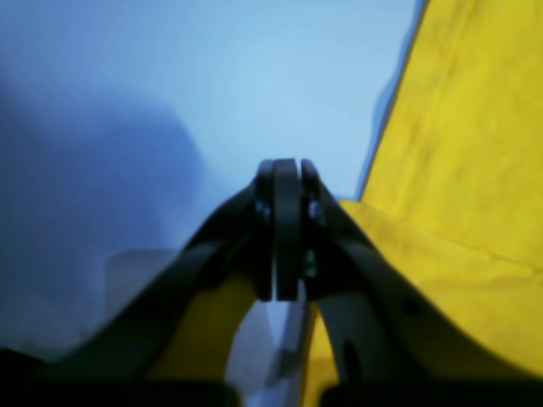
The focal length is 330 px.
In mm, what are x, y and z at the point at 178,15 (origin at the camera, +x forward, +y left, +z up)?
(185, 52, 105)

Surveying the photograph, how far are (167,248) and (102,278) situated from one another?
4.2cm

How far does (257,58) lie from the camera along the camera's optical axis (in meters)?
0.17

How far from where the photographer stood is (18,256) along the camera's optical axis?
0.640ft

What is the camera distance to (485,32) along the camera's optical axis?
0.508 ft

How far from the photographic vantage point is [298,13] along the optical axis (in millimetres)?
170

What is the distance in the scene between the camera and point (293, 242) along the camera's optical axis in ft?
0.30

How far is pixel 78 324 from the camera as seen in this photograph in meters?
0.18

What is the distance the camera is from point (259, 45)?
0.568 feet

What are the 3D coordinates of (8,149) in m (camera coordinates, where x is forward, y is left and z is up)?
(0.201, 0.157, 0.032)

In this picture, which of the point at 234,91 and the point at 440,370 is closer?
the point at 440,370

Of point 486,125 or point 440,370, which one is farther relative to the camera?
point 486,125

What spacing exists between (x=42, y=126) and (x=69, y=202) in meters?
0.05

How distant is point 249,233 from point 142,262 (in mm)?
112

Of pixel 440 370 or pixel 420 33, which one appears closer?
pixel 440 370

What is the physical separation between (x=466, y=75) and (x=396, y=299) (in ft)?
0.47

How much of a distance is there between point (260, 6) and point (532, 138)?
6.06 inches

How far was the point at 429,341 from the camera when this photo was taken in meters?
0.06

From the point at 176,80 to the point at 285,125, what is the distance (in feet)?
0.22

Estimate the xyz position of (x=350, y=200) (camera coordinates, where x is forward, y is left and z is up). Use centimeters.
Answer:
(16.0, -3.9, 0.1)

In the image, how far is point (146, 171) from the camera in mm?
182
